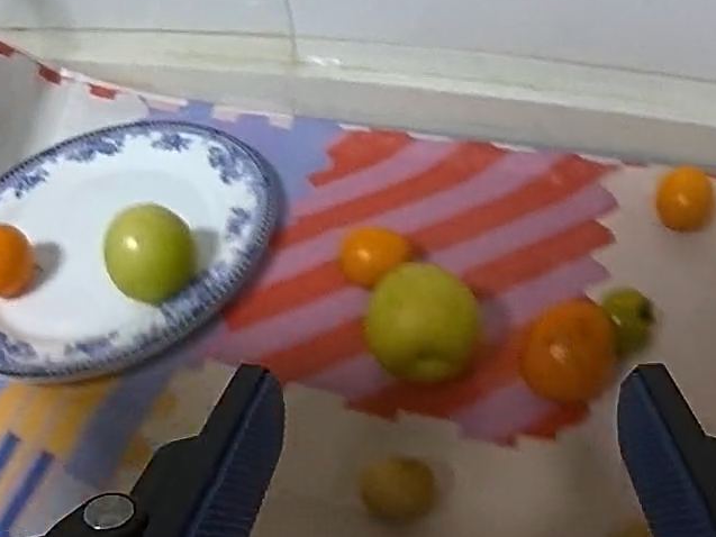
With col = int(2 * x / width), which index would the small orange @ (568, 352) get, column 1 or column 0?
column 1
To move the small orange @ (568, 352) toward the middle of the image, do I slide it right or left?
left
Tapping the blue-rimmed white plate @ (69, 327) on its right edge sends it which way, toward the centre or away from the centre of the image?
away from the centre
